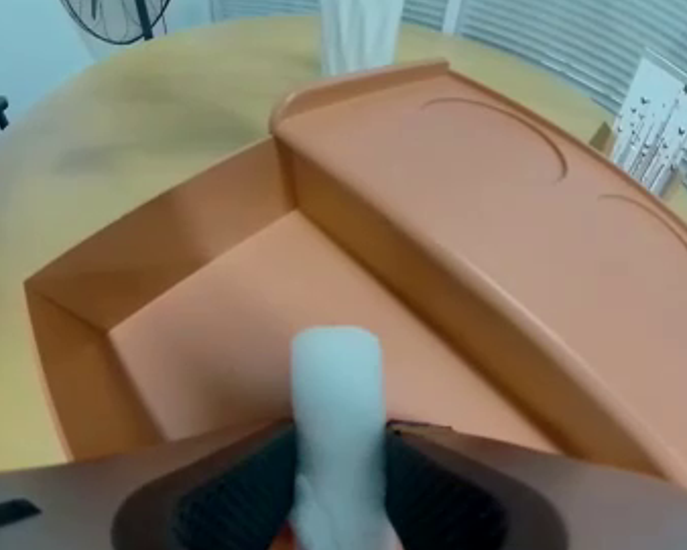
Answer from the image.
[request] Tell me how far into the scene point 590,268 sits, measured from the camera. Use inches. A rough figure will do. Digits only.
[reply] 4
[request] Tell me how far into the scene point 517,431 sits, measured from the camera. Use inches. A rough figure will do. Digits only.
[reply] 5
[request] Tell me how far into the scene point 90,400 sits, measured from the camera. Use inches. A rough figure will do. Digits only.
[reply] 4
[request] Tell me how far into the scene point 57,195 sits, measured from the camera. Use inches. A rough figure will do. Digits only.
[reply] 8
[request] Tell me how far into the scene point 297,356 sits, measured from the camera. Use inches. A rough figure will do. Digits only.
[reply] 4
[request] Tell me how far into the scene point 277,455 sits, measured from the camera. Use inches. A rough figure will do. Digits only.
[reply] 3
